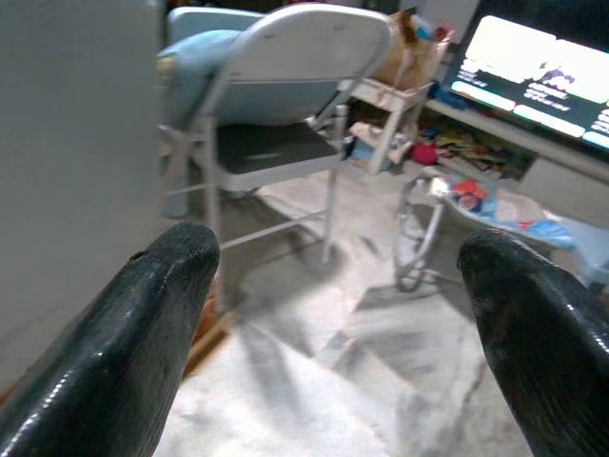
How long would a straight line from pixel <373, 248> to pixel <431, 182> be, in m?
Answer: About 0.299 metres.
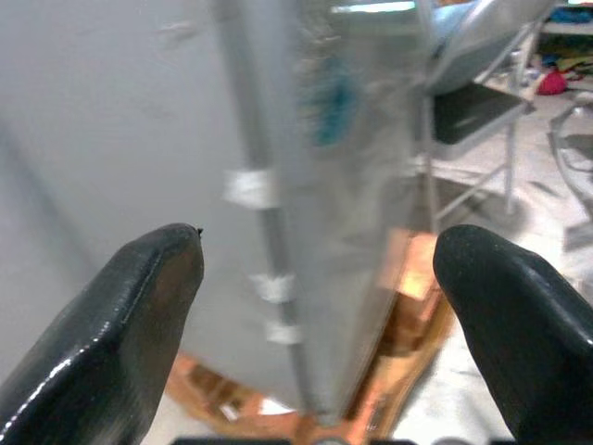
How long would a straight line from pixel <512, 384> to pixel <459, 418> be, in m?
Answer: About 0.847 metres.
